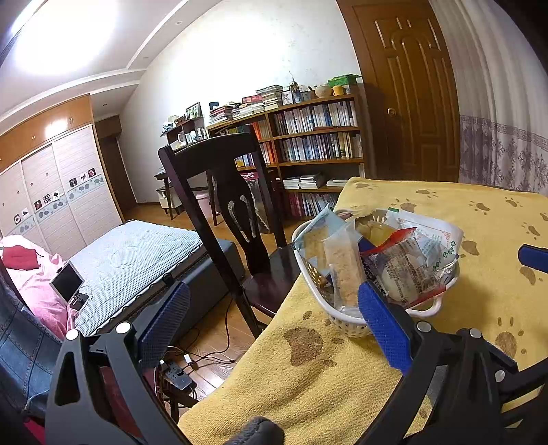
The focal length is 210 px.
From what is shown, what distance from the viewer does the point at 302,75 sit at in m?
1.580

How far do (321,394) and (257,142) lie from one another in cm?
82.2

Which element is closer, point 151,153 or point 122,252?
point 122,252

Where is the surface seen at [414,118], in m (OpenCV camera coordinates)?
(1.172, -0.868, 1.276)

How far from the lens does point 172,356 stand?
90.8 cm

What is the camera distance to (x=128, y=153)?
4221 mm

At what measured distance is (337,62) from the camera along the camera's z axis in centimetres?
135.6

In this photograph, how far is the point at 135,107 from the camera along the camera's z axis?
3.265 metres

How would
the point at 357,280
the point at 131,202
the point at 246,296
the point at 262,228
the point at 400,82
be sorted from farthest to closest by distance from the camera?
the point at 131,202
the point at 262,228
the point at 400,82
the point at 246,296
the point at 357,280

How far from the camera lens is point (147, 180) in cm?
409.9

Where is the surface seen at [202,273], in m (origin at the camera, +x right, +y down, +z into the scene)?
(-0.402, 0.289, 1.154)

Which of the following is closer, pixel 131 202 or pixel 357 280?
pixel 357 280

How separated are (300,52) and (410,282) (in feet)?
6.913

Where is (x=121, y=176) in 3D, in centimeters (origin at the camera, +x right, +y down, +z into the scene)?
(-404.5, -127.8, 452.3)

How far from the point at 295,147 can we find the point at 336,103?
55.8cm

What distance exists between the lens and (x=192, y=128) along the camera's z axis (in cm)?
257.7

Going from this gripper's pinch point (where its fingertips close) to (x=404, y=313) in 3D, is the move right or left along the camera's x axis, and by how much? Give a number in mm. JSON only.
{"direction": "right", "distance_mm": 58}

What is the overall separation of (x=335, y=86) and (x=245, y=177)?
44.77 inches

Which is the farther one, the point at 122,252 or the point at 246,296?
the point at 122,252

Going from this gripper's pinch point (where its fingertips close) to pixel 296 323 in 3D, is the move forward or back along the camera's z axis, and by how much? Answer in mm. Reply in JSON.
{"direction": "forward", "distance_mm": 76}

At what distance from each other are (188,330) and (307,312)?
1.126m

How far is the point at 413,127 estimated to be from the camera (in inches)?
51.91

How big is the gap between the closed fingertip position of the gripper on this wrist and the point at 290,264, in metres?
0.722

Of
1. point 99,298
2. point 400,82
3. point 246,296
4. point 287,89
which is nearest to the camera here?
point 246,296

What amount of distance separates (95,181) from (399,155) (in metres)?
4.295

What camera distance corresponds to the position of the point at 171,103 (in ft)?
8.716

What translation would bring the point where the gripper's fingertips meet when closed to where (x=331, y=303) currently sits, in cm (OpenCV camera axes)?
(4.8, 3.0, 2.8)
